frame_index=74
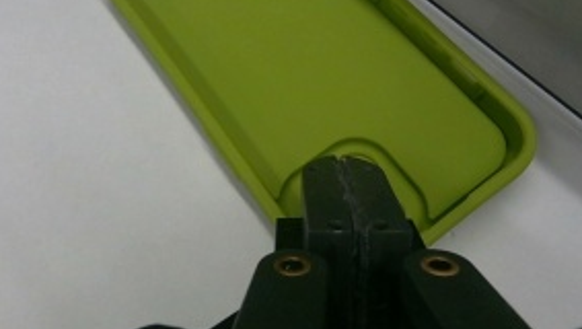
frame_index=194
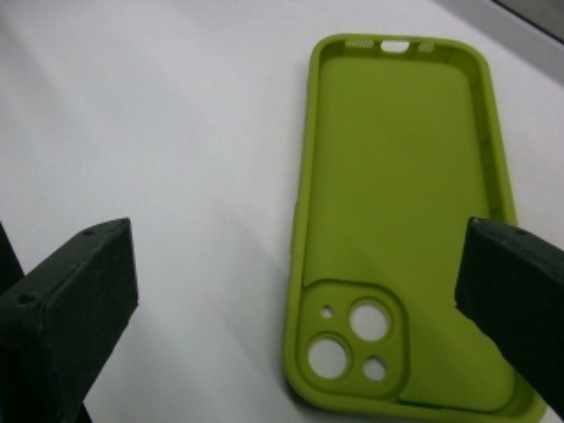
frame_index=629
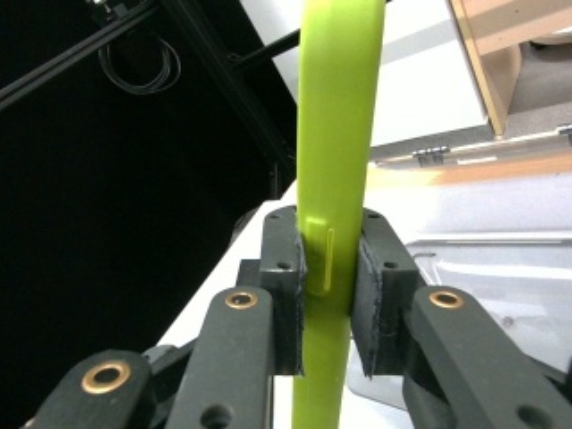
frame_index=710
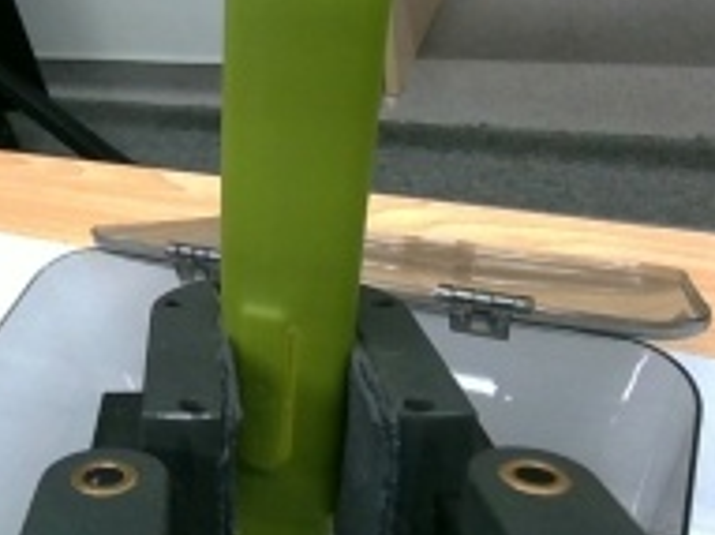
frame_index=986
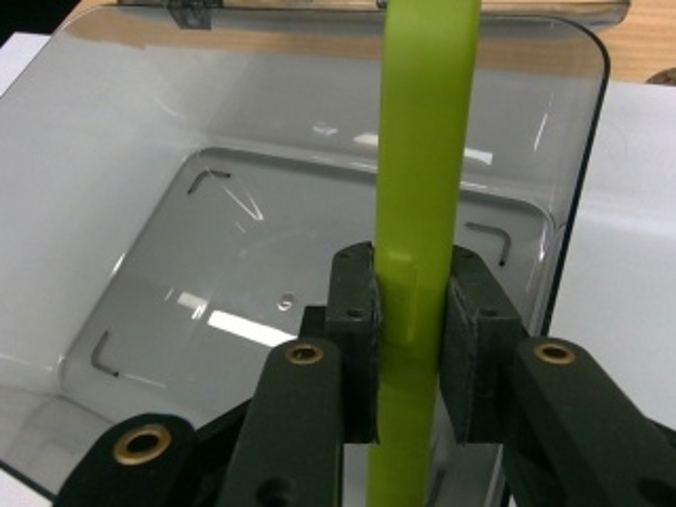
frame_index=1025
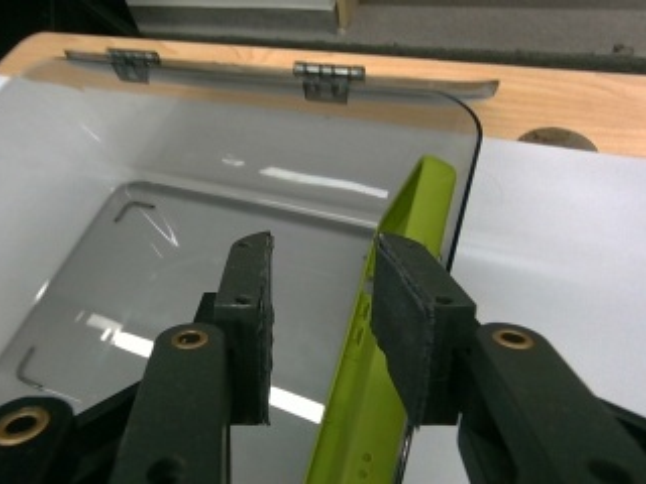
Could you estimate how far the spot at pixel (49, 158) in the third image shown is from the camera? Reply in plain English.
The range from the camera to the spot at pixel (49, 158) in the third image shown is 1148 mm.
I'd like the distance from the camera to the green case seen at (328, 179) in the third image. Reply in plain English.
The depth of the green case seen at (328, 179) in the third image is 81 mm.
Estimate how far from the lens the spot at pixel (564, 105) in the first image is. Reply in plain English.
Relative to the camera, the spot at pixel (564, 105) in the first image sits at a depth of 137 mm.
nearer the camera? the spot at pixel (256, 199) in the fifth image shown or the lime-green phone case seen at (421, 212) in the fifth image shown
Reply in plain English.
Of the two, the spot at pixel (256, 199) in the fifth image shown and the lime-green phone case seen at (421, 212) in the fifth image shown, the one nearest the camera is the lime-green phone case seen at (421, 212) in the fifth image shown.
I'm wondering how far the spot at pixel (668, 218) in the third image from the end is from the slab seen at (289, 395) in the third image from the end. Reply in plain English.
The slab seen at (289, 395) in the third image from the end and the spot at pixel (668, 218) in the third image from the end sit about 1313 mm from each other.
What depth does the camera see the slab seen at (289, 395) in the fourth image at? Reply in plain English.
In camera coordinates, the slab seen at (289, 395) in the fourth image has a depth of 88 mm.
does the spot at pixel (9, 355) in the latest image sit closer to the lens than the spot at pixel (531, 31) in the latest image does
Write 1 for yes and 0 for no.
1
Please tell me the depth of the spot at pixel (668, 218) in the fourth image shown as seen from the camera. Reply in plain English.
The range from the camera to the spot at pixel (668, 218) in the fourth image shown is 1315 mm.
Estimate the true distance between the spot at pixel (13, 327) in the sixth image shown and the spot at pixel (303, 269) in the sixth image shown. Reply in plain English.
The actual distance between the spot at pixel (13, 327) in the sixth image shown and the spot at pixel (303, 269) in the sixth image shown is close to 176 mm.
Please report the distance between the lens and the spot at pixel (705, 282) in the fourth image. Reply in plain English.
The distance between the lens and the spot at pixel (705, 282) in the fourth image is 426 mm.
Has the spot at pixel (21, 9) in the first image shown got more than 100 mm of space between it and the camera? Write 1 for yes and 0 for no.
1
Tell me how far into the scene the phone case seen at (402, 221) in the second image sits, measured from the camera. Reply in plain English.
The photo places the phone case seen at (402, 221) in the second image at a depth of 146 mm.
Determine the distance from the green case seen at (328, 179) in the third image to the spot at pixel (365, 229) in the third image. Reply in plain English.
The real-world distance between the green case seen at (328, 179) in the third image and the spot at pixel (365, 229) in the third image is approximately 20 mm.
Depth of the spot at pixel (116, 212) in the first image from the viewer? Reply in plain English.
The photo places the spot at pixel (116, 212) in the first image at a depth of 136 mm.
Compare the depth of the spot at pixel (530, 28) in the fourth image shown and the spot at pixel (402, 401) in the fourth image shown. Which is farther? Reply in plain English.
Comparing how far the spot at pixel (530, 28) in the fourth image shown and the spot at pixel (402, 401) in the fourth image shown are from the camera, the farther is the spot at pixel (530, 28) in the fourth image shown.
